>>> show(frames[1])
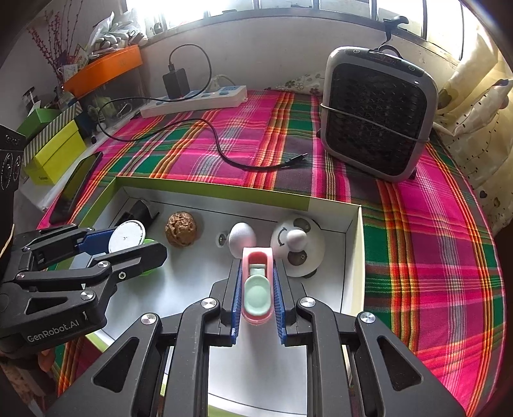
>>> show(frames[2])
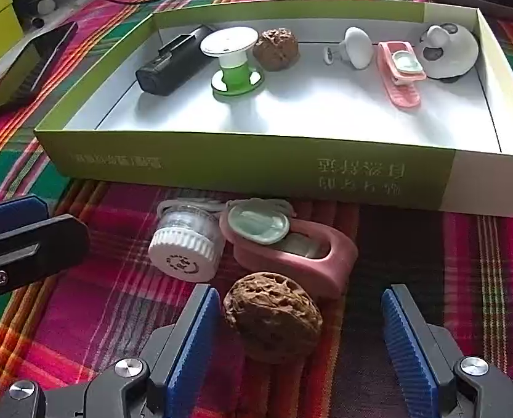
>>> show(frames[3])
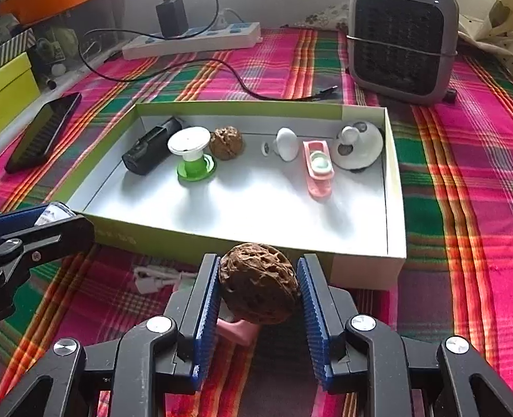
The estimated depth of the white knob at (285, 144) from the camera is 240 millimetres.
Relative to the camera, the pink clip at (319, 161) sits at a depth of 218 millimetres.
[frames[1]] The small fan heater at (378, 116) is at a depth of 139 millimetres.
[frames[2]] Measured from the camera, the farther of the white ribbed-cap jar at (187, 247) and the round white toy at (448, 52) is the round white toy.
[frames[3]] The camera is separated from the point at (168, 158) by 276 millimetres.
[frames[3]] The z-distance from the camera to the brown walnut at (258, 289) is 102 millimetres.
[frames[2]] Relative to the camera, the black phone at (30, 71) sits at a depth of 317 millimetres.
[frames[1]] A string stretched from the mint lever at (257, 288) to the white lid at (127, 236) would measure 97 millimetres.
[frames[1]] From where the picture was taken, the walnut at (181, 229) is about 140 millimetres away.
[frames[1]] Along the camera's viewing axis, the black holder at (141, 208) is 163 millimetres out.
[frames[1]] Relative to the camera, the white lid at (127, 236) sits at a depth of 119 millimetres.
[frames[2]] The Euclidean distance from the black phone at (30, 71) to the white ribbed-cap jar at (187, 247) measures 319 millimetres.
